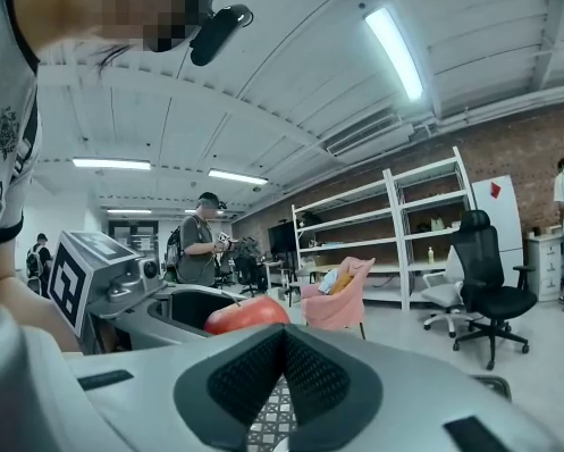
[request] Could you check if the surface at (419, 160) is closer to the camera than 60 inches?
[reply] No.
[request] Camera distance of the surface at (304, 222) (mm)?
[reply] About 2984 millimeters.
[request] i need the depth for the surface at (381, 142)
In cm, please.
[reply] About 210.9 centimeters.
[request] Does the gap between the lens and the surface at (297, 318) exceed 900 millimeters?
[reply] Yes.
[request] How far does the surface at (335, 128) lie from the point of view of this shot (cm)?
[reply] About 217.1 centimeters.
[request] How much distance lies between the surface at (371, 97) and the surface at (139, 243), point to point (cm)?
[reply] About 616.8 centimeters.
